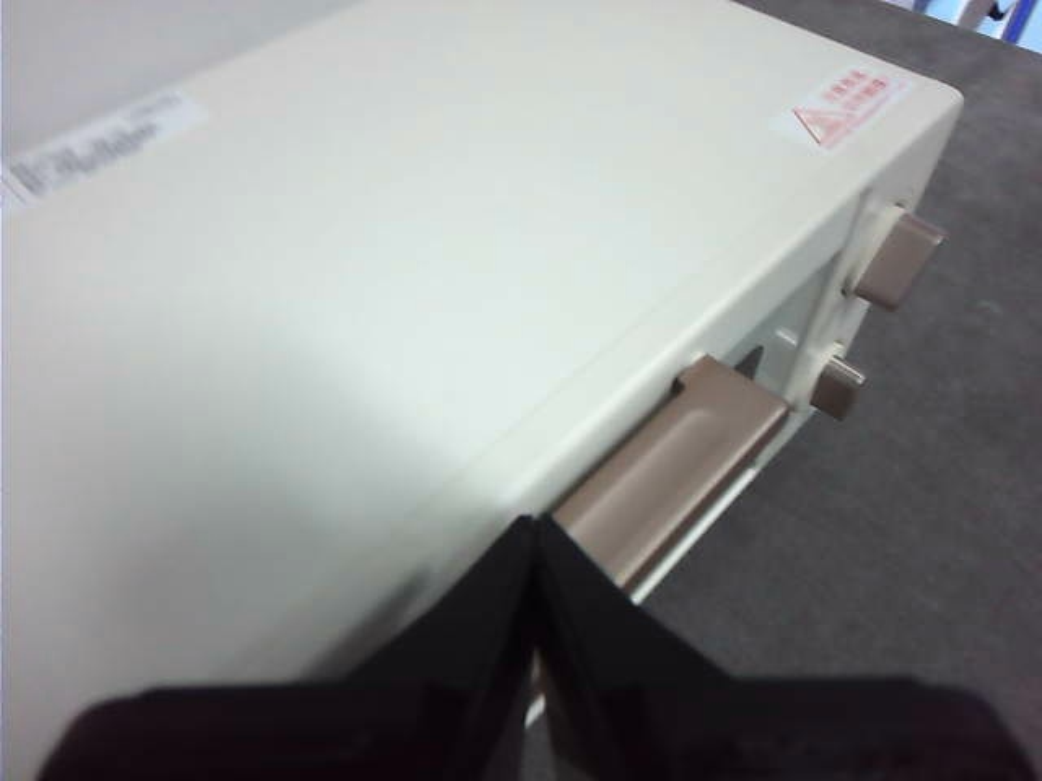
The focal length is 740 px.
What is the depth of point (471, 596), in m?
0.099
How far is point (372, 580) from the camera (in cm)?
15.0
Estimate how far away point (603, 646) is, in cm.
8.5
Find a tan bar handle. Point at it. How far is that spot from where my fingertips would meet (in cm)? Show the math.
Where the fingertips would meet: at (538, 568), depth ≈ 12.3 cm
Tan bar handle: at (630, 511), depth ≈ 17.1 cm
Ahead = object depth - fingertip depth = 17.1 - 12.3 = 4.8 cm
Right of the fingertips ≈ 2.2 cm
Down from the fingertips ≈ -0.2 cm
Straight-line distance = √(ahead² + right² + down²) = √(4.8² + 2.2² + (-0.2)²) = 5.3 cm
